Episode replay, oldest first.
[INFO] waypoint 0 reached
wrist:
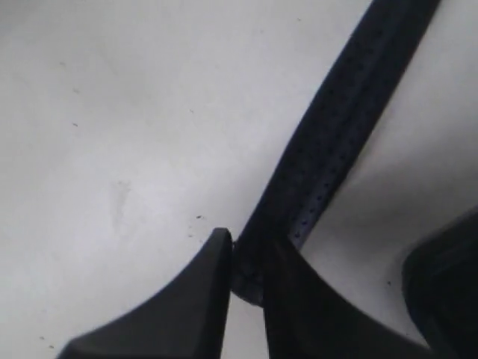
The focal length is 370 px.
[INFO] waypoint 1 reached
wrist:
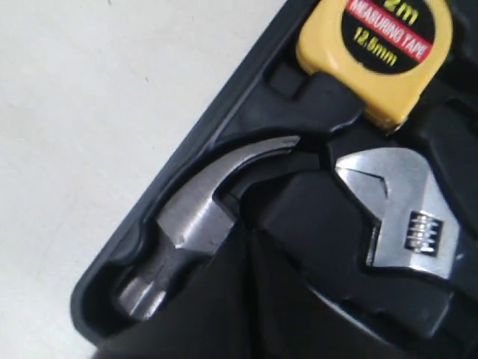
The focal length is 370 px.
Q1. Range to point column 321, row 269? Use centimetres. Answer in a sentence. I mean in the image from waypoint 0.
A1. Seen from the camera, point column 321, row 269 lies at a depth of 14.8 centimeters.

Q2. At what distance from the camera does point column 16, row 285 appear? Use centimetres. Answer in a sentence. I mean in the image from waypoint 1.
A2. Along the camera's viewing axis, point column 16, row 285 is 17.3 centimeters out.

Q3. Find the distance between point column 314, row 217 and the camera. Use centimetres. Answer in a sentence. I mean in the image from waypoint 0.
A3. The camera sees point column 314, row 217 at a depth of 12.8 centimeters.

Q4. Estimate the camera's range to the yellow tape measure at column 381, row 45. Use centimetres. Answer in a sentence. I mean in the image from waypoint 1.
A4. The distance from the camera to the yellow tape measure at column 381, row 45 is 17.4 centimeters.

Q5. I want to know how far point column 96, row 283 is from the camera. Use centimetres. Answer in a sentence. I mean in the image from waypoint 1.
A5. Point column 96, row 283 has a depth from the camera of 15.3 centimeters.

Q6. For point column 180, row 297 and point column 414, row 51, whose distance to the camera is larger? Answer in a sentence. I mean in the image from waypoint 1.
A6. Depth comparison of point column 180, row 297 and point column 414, row 51: the farther is point column 414, row 51.

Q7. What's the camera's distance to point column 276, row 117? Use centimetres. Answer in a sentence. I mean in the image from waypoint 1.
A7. Seen from the camera, point column 276, row 117 lies at a depth of 17.1 centimeters.

